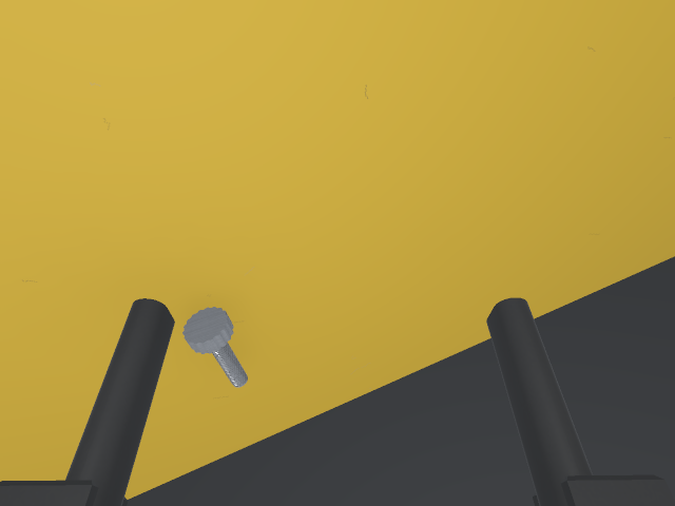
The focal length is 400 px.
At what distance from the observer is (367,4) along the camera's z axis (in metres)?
0.090

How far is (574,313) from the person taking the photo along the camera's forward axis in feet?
1.614

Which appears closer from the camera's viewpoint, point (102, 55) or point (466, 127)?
point (102, 55)

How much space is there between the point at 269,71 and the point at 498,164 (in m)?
0.079

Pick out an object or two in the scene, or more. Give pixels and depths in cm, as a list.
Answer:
- bolt (211, 337): 12.0 cm

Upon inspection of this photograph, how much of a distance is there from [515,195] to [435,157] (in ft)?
0.129

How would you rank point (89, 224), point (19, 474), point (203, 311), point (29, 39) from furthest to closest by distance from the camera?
point (19, 474)
point (203, 311)
point (89, 224)
point (29, 39)

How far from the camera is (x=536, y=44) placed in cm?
10.8

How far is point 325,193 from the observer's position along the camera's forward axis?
4.60 inches

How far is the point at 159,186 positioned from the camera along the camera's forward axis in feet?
0.332

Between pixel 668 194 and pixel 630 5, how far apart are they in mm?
92

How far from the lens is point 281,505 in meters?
0.426

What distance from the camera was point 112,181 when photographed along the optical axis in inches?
3.83

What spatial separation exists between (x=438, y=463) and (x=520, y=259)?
13.08 inches

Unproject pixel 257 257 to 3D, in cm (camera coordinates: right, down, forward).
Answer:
(-2.5, 0.1, 12.4)

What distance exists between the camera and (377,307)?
0.508ft

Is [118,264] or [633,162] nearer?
[118,264]

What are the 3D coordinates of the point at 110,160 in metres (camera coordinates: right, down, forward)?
(-0.054, -0.022, 0.094)
